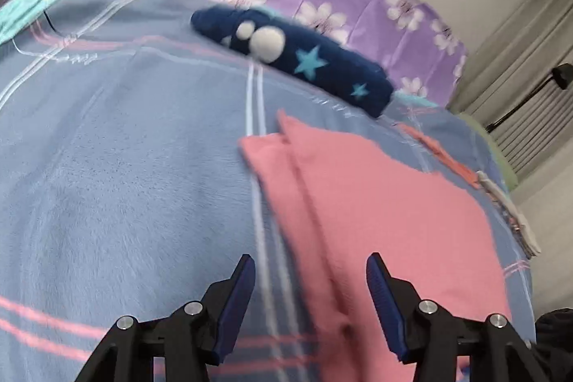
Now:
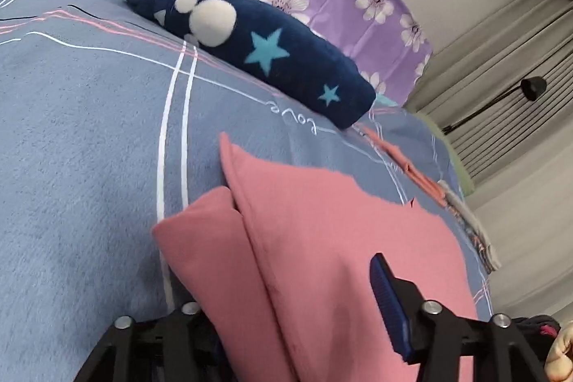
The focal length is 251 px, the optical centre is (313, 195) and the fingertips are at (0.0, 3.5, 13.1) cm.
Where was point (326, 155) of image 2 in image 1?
[355, 130]
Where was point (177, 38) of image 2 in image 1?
[243, 56]
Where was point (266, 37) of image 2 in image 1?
[309, 52]
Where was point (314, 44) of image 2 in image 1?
[341, 55]
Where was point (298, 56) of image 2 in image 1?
[333, 65]
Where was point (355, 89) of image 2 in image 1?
[376, 85]
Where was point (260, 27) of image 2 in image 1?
[303, 45]
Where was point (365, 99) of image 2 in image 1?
[385, 92]
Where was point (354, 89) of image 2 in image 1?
[376, 85]
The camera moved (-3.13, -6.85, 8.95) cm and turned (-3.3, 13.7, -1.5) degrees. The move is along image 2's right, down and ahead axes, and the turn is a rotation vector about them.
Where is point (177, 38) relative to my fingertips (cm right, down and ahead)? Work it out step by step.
Same point in image 1: (243, 56)
Lens distortion: too large to triangulate
Depth by eye ≈ 20.2 cm
Right of the camera ≈ -14.7 cm
Down from the camera ≈ -16.9 cm
From the fingertips = (right, down, depth) - fingertips = (-14.7, -16.9, 20.2) - (0.0, 3.5, 13.1) = (-14.7, -20.4, 7.1) cm
If I closed now, would that point be between the fingertips? no
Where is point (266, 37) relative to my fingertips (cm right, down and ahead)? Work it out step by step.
Same point in image 1: (309, 52)
Lens distortion: too large to triangulate
Depth by eye ≈ 24.4 cm
Right of the camera ≈ -5.4 cm
Down from the camera ≈ -18.2 cm
From the fingertips = (right, down, depth) - fingertips = (-5.4, -18.2, 24.4) - (0.0, 3.5, 13.1) = (-5.4, -21.7, 11.3) cm
If I closed now, would that point be between the fingertips? no
